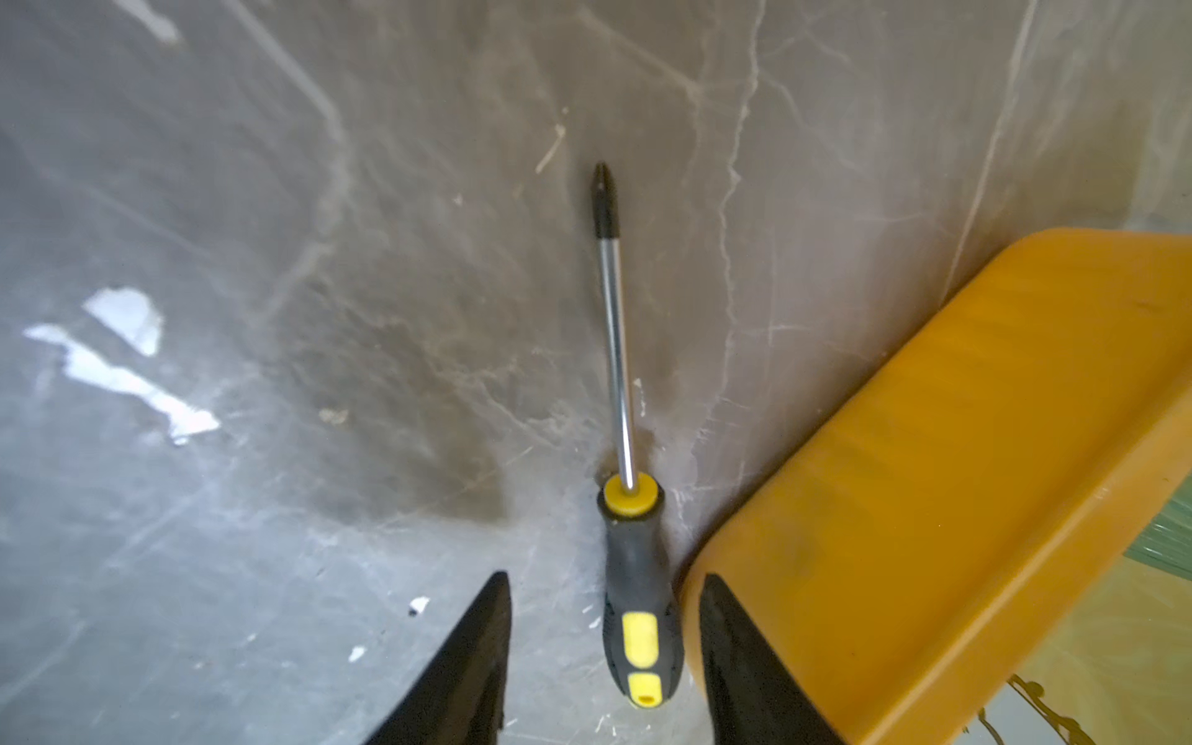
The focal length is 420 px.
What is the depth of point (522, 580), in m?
0.12
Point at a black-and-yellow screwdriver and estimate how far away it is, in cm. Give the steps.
Location: (643, 637)
Opposite edges: (599, 164), (648, 707)
Size in pixels = √((648 - 599)² + (707 - 164)²) = 545 px
Actual size ≈ 14.7 cm
Distance = focal length · actual size / size in pixels = 420 · 14.7 / 545 = 11.3 cm
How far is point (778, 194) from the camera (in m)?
0.11
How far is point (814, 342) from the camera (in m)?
0.14
